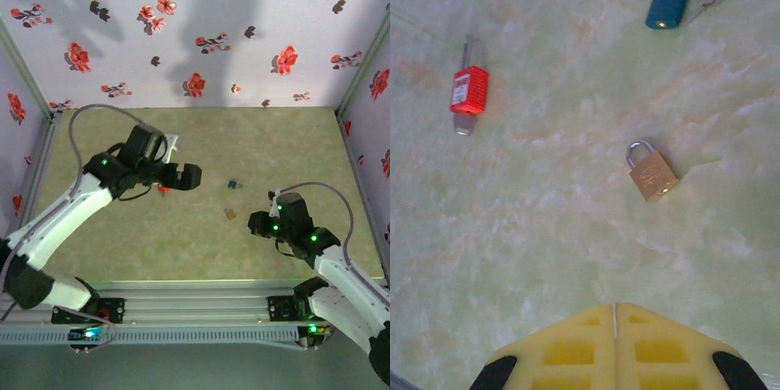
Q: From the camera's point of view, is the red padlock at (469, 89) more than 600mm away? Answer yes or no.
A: No.
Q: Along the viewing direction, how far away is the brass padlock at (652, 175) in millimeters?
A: 198
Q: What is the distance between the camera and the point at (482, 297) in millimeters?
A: 314
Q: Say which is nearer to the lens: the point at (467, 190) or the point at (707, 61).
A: point at (707, 61)
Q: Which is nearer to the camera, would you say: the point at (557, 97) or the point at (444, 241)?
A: point at (557, 97)
